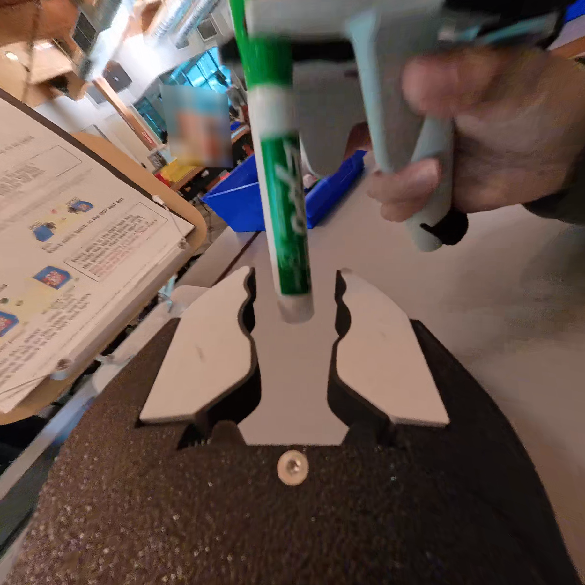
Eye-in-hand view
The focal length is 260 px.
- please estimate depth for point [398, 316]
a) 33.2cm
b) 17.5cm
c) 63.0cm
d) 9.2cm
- d) 9.2cm
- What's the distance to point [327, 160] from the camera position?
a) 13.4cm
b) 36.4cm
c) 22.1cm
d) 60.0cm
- a) 13.4cm
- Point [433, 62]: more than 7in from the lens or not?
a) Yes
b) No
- b) No
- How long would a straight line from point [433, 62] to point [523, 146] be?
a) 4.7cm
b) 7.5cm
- b) 7.5cm
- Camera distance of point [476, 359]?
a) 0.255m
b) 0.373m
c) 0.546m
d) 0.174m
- d) 0.174m
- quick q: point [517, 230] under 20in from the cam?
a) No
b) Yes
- b) Yes
